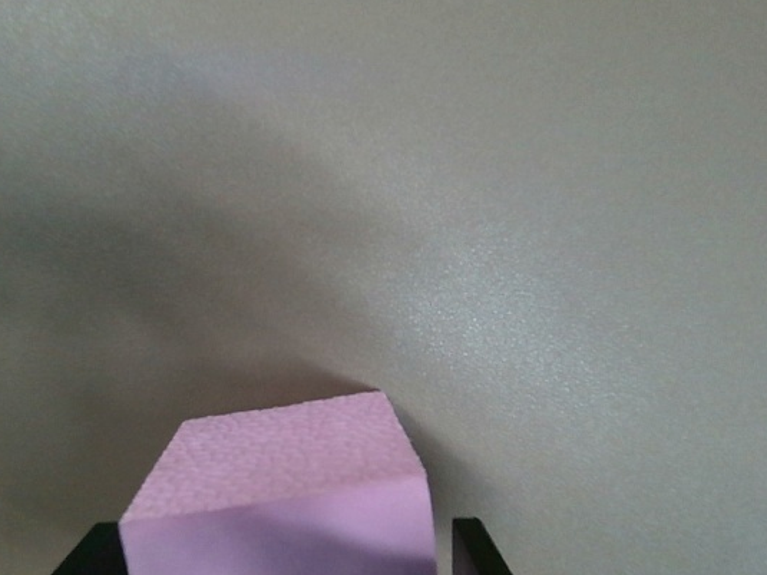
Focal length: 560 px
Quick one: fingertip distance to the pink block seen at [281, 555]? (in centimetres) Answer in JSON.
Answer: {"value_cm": 6.4}
